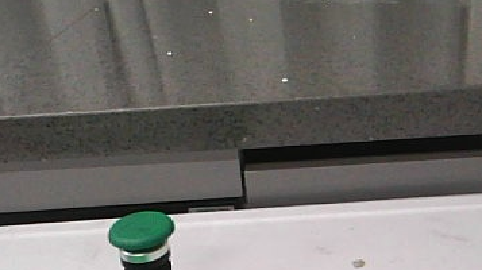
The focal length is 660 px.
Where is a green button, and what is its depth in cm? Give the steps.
Location: (141, 231)
Endpoints: (110, 231), (172, 231)
Apparent span = 172 − 110 = 62 px
True span ≈ 3.7 cm
Depth = focal length × true span / apparent span = 660 × 3.7 / 62 = 39.4 cm
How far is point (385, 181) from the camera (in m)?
0.563
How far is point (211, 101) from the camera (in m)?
0.526
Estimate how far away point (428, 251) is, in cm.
48.9
